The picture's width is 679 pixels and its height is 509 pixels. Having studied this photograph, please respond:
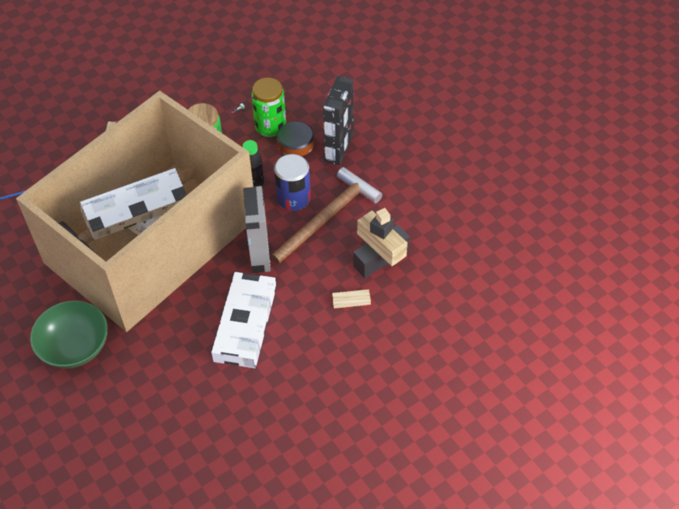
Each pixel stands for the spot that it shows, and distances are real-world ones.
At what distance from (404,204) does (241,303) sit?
441mm

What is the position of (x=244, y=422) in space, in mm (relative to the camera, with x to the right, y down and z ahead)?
(-181, 319, 1943)

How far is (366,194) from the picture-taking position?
223.7cm

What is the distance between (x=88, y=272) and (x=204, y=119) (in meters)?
0.46

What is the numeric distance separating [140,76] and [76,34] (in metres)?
0.23

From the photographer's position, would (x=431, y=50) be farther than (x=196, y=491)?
Yes

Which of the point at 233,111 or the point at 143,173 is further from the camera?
the point at 233,111

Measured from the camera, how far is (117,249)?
217.5 cm

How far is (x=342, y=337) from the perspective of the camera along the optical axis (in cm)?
204.9

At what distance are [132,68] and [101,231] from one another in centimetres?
60.6

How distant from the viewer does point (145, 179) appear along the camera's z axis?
6.775 ft

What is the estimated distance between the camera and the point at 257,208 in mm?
2020

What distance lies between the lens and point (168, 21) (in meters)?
2.59

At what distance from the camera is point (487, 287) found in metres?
2.12

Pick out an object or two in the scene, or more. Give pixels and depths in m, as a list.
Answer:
- can (292,182): 2.150 m

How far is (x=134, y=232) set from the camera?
215.7 centimetres

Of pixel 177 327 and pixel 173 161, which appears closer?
pixel 177 327

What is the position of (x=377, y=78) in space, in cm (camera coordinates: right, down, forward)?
(9.1, -42.6, 246.7)
